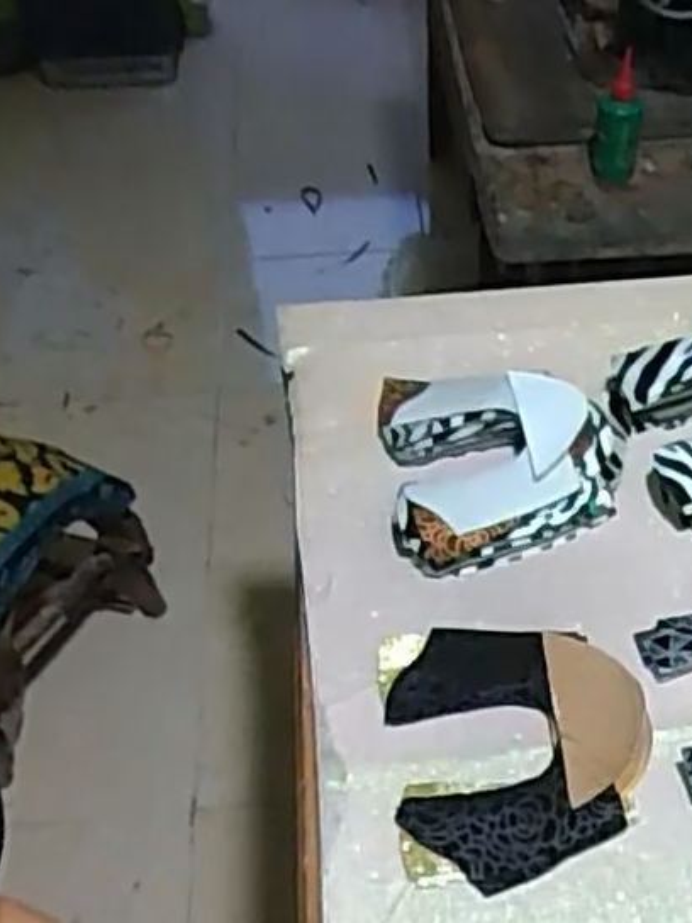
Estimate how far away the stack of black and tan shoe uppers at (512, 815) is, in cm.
64.6
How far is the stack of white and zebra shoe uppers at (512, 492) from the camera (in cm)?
79.1
